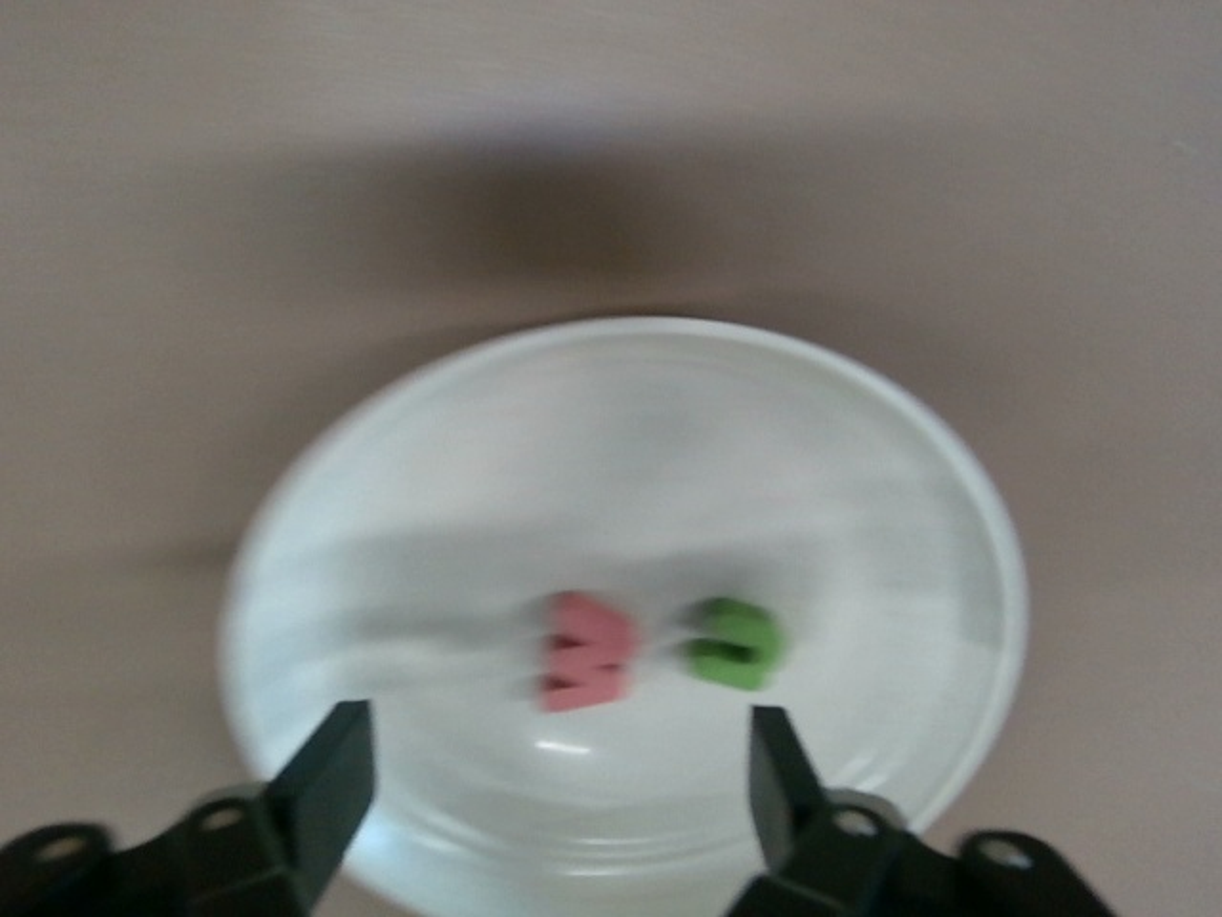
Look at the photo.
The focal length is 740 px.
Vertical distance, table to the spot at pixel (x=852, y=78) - 0.0 cm.
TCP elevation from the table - 4.5 cm.
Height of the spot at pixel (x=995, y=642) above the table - 2.0 cm.
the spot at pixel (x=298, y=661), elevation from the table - 1.9 cm.
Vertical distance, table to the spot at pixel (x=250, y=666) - 2.7 cm.
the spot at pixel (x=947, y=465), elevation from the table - 2.0 cm.
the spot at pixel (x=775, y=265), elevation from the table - 0.0 cm.
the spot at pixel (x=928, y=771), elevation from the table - 1.9 cm.
